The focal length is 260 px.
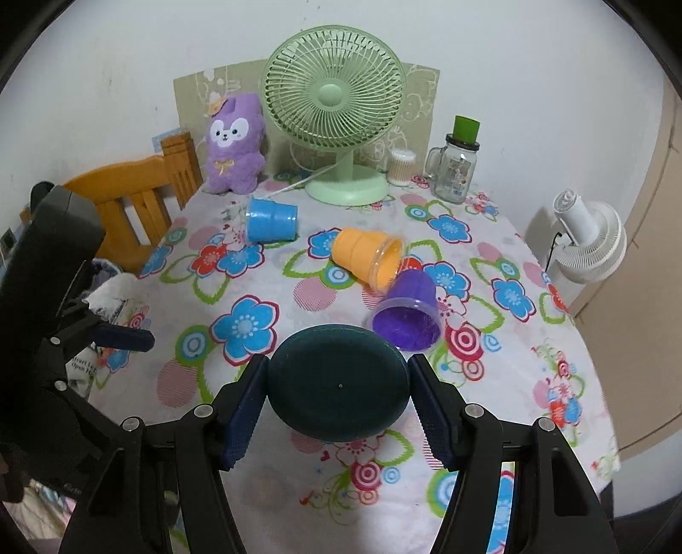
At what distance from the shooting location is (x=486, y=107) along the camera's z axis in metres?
0.447

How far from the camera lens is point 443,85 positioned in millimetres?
423

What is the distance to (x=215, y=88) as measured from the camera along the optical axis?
0.403m

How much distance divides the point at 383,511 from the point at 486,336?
235mm

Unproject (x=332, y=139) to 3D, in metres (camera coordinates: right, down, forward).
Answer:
(-0.010, -0.237, 0.361)

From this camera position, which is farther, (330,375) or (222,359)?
(222,359)

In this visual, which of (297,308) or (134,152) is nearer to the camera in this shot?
(297,308)

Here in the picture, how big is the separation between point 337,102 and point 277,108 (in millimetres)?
99

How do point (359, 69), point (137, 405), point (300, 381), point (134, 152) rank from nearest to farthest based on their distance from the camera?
1. point (300, 381)
2. point (137, 405)
3. point (359, 69)
4. point (134, 152)

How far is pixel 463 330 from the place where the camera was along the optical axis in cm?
29.5

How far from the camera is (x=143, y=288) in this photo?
0.328 metres

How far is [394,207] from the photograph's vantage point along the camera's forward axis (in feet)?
1.569

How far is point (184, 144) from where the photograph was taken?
1.479 feet

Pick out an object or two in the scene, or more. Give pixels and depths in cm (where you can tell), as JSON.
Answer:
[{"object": "dark teal cup", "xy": [337, 383], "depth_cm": 10.4}, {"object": "blue cup", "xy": [270, 222], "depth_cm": 36.1}, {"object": "white fan", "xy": [590, 238]}, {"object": "cotton swab tub", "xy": [403, 165], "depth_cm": 50.8}, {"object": "purple cup", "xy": [406, 310]}, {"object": "purple plush toy", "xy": [234, 144], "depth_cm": 43.7}]

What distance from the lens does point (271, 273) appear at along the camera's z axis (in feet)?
1.158

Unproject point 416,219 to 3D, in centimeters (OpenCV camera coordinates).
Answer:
(14.2, -13.3, 45.4)

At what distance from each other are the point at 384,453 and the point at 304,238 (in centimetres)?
32.1

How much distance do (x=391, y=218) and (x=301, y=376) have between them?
40.1cm
